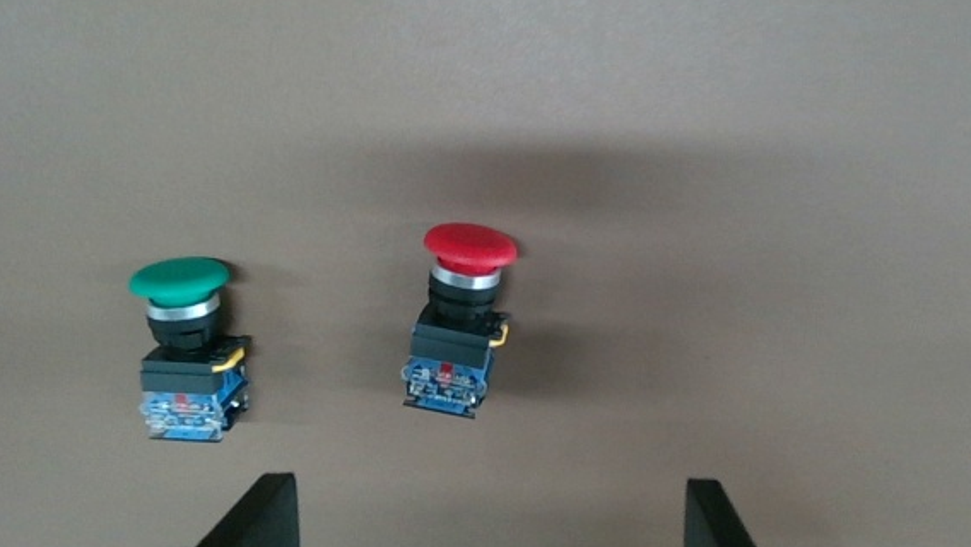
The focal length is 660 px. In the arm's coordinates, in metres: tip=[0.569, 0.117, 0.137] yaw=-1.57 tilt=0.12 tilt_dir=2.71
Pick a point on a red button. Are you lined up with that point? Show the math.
Red button: at (470, 250)
Going straight down, the gripper lands at: (529, 315)
Offset right in the image ≈ -0.022 m
Offset up in the image ≈ 0.036 m
Image right, in the arm's axes = (cos(yaw), sin(yaw)) = (cos(-1.57), sin(-1.57)) = (0.001, -1.000)
Image up, in the arm's axes = (-sin(yaw), cos(yaw)) = (1.000, 0.001)
Move = offset right × image right + offset up × image up = -0.022 × (0.001, -1.000) + 0.036 × (1.000, 0.001) = (0.036, 0.022) m
Goal = tip + move = (0.569, 0.117) + (0.036, 0.022) = (0.605, 0.139) m
Distance to move = √(0.036² + 0.022²) = 0.042 m
Lined up (within 0.02 m)? 0.042 ≥ 0.02, so no
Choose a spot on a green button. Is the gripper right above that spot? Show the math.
Green button: at (185, 281)
Going straight down, the gripper lands at: (529, 315)
Offset right in the image ≈ -0.144 m
Offset up in the image ≈ 0.023 m
Image right, in the arm's axes = (cos(yaw), sin(yaw)) = (cos(-1.57), sin(-1.57)) = (0.001, -1.000)
Image up, in the arm's axes = (-sin(yaw), cos(yaw)) = (1.000, 0.001)
Move = offset right × image right + offset up × image up = -0.144 × (0.001, -1.000) + 0.023 × (1.000, 0.001) = (0.023, 0.144) m
Goal = tip + move = (0.569, 0.117) + (0.023, 0.144) = (0.592, 0.261) m
Distance to move = √(0.023² + 0.144²) = 0.146 m
Lined up (within 0.02 m)? 0.146 ≥ 0.02, so no
